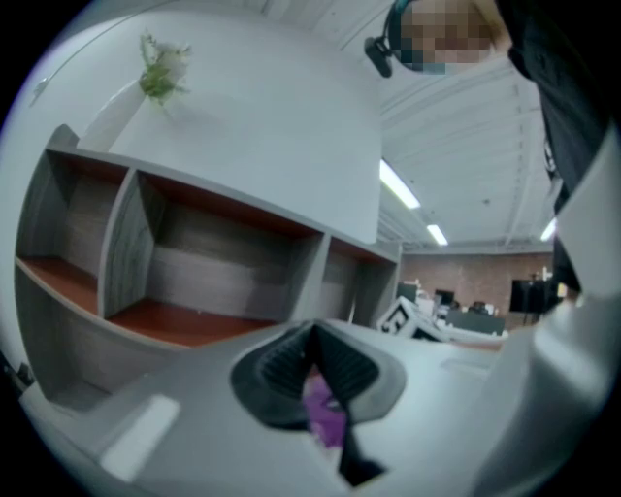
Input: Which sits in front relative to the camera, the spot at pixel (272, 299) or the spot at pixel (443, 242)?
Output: the spot at pixel (272, 299)
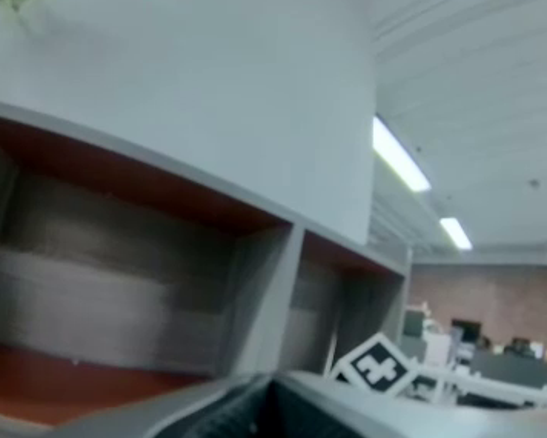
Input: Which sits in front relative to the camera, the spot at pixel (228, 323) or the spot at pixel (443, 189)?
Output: the spot at pixel (228, 323)
